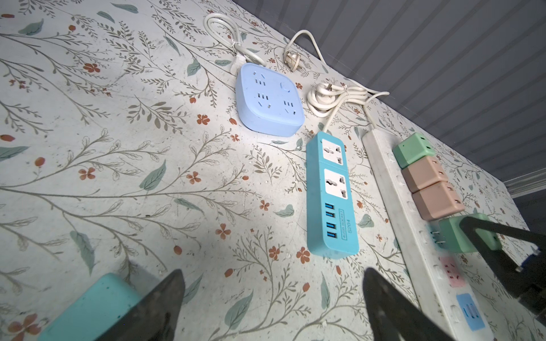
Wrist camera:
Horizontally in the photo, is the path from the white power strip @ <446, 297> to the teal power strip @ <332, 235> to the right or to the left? Left
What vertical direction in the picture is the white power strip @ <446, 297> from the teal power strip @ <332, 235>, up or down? Down
